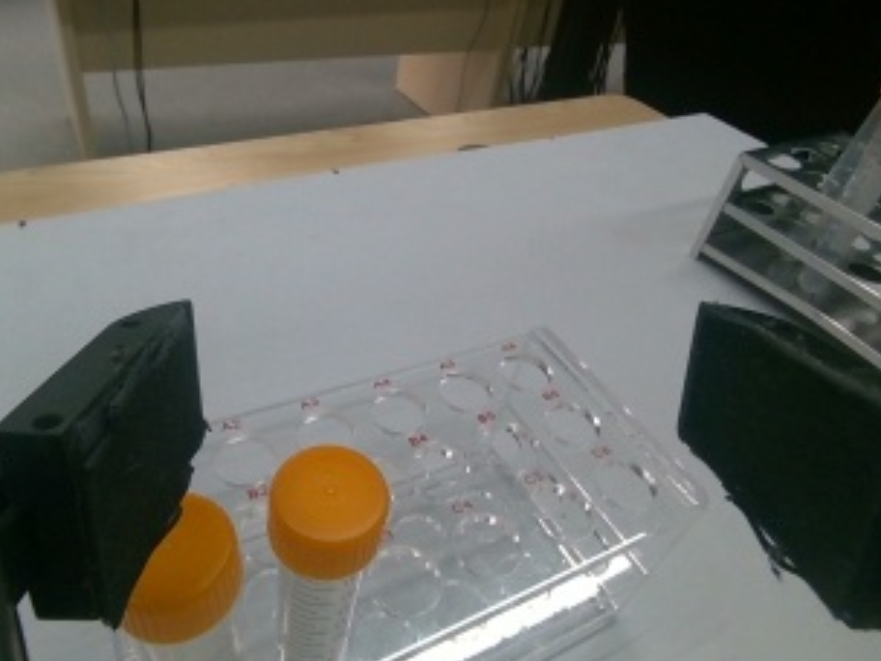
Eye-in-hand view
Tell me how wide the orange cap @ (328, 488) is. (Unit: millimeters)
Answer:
around 19 mm
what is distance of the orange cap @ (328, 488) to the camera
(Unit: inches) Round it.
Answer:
around 4 in
